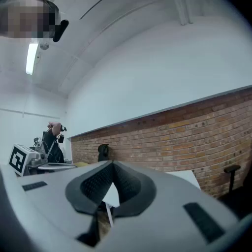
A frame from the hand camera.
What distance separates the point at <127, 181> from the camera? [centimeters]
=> 7.7
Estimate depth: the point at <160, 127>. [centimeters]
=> 82.5
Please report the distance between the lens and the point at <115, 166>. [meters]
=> 0.097
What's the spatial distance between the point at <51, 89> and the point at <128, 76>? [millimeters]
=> 2543
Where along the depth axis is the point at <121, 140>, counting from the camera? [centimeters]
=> 105.7
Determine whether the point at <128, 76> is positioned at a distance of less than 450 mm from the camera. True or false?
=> False
